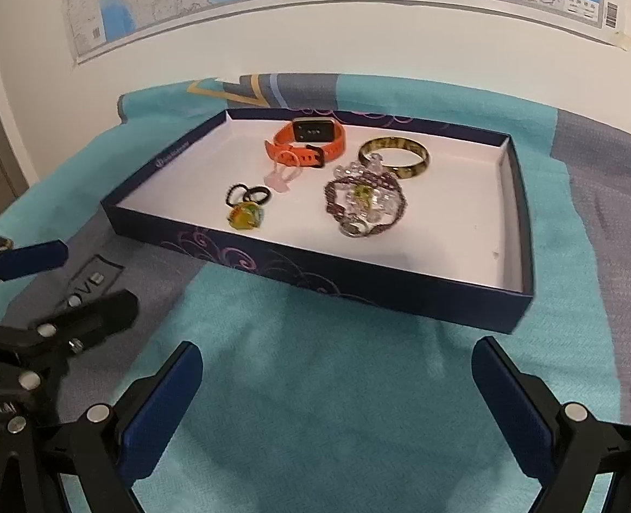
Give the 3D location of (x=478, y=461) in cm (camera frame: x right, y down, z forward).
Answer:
(6.6, 8.5, 10.6)

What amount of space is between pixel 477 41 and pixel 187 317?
366 mm

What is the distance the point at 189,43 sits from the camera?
1.318 ft

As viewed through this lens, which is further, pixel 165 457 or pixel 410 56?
pixel 410 56

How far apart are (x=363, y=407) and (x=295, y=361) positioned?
0.040 metres

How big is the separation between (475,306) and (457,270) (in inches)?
1.71

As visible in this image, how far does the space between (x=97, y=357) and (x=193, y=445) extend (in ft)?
0.284

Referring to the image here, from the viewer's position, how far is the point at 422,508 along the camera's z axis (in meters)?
0.097

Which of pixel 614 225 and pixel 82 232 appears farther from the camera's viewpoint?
pixel 82 232

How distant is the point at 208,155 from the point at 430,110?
24.2 centimetres

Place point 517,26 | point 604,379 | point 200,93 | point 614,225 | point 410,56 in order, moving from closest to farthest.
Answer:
point 604,379 → point 614,225 → point 517,26 → point 410,56 → point 200,93

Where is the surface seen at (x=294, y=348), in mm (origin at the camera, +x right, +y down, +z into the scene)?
(-10, 45, 159)

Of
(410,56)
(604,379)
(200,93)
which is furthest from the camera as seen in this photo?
(200,93)

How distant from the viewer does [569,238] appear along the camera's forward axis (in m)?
0.186

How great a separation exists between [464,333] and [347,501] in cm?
9.7

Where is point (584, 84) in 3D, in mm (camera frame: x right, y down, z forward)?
(287, -186, 234)

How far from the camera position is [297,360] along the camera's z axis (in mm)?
154

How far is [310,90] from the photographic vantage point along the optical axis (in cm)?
36.8

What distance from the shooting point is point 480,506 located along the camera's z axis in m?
0.091

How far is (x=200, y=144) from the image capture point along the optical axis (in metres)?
0.317

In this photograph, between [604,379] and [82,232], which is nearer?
[604,379]

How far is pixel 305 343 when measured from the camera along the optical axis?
0.160 meters

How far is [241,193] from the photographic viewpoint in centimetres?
26.1
